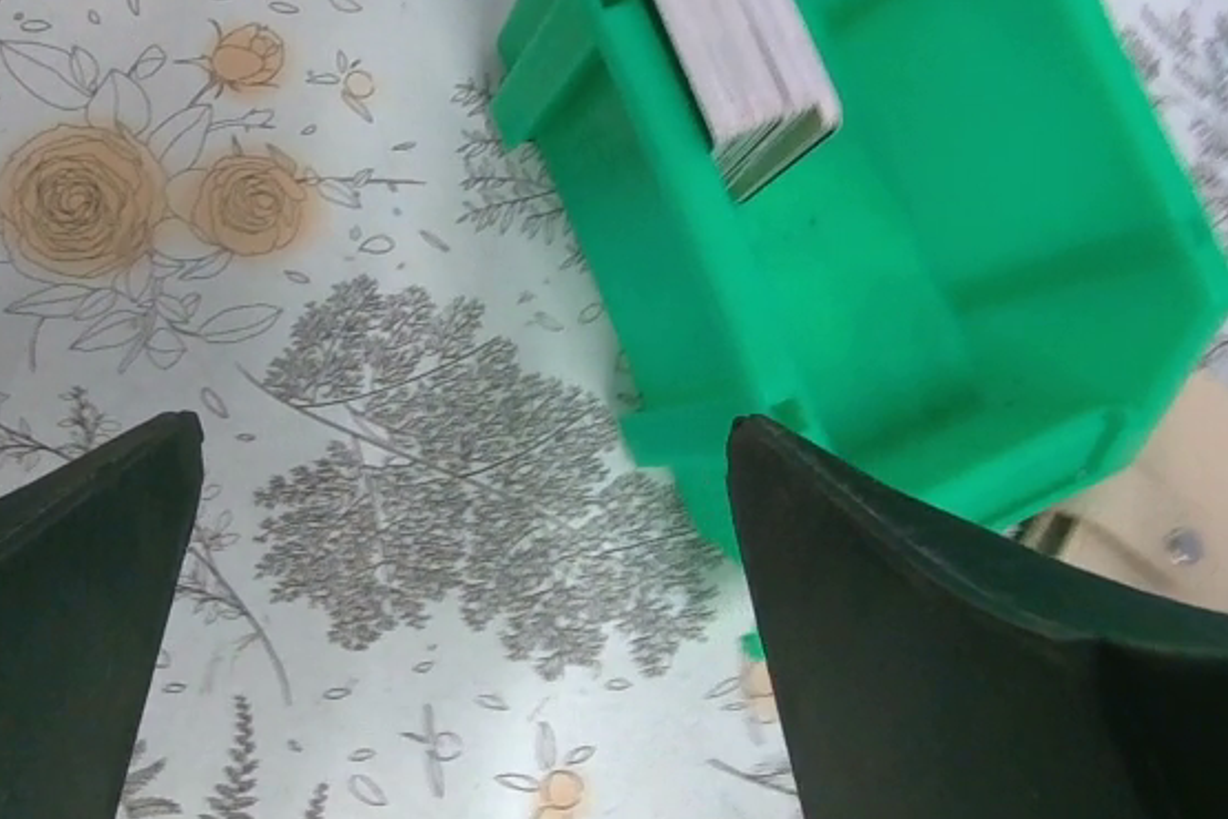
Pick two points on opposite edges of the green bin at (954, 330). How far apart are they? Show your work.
Physical size: about 13.1 cm
Edges: (587, 259), (1121, 41)
Size in pixels = sqrt((1121 - 587)^2 + (259 - 41)^2) = 577 px
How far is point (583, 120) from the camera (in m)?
0.225
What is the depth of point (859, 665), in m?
0.101
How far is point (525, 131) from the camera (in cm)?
24.3
